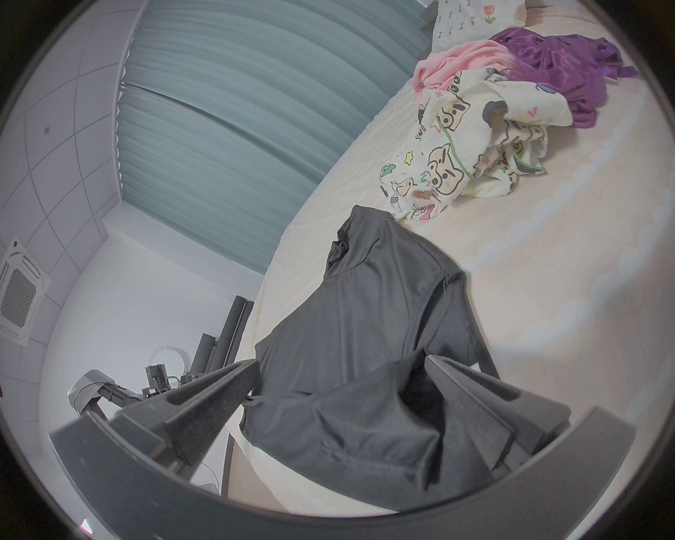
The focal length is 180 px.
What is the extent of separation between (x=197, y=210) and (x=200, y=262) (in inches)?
28.69

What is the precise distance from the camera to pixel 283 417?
0.262 meters

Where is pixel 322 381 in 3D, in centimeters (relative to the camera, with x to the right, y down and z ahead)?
(-2.1, 15.6, 23.2)

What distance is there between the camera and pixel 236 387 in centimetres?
6.8

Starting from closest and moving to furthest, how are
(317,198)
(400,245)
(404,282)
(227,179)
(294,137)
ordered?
(404,282) < (400,245) < (317,198) < (294,137) < (227,179)

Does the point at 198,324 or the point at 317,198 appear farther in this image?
the point at 198,324

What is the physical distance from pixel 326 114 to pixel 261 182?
846 mm

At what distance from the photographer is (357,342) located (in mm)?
213

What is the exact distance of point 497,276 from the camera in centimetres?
11.5

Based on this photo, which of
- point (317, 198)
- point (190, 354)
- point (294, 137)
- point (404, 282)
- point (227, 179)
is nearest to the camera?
point (404, 282)

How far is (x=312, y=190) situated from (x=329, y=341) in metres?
1.582

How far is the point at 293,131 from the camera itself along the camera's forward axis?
1188 millimetres

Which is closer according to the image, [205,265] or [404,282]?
[404,282]

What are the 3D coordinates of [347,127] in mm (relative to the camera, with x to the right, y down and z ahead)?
(73, -1067, 1145)

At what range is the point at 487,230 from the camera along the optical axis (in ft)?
0.443

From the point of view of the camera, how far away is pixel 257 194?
1.646 metres

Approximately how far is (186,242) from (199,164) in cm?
121.8

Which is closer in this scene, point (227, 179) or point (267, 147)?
point (267, 147)

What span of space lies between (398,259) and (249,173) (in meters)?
1.783

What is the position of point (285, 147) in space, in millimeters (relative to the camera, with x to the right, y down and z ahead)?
(-427, -1002, 1291)

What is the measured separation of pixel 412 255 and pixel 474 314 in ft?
0.289

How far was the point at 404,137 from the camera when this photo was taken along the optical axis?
1.203 ft

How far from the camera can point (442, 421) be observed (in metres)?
0.096
